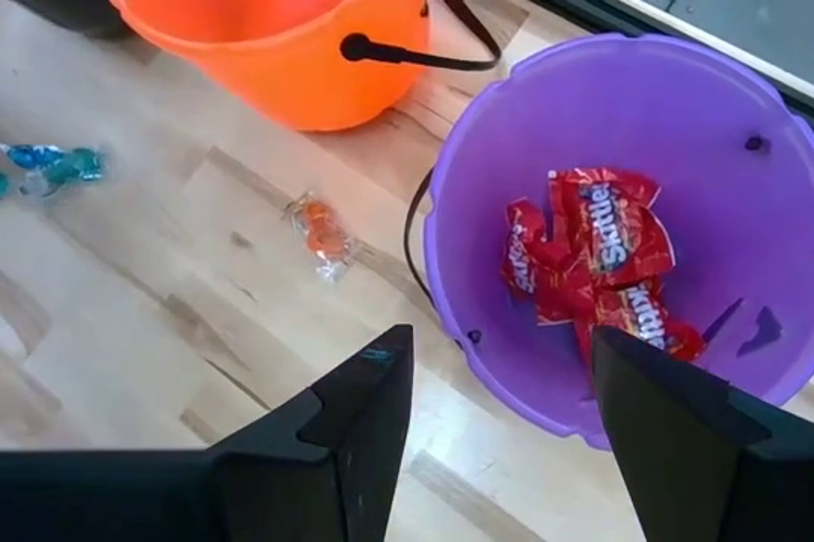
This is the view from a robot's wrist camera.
Prompt: For the round purple plastic bucket at pixel x=642, y=104, what's the left/right correction for the gripper in centimeters?
Response: Right by 7.8 centimeters

Prompt: How far is the round purple plastic bucket at pixel x=642, y=104 beyond where the jaws currently end, along the gripper axis in centimeters?
Response: About 16.7 centimeters

Prompt: Where does the round purple plastic bucket at pixel x=642, y=104 lie vertically with respect to the gripper's line of approach, according to the wrist camera in centimeters?
Response: Up by 4.6 centimeters

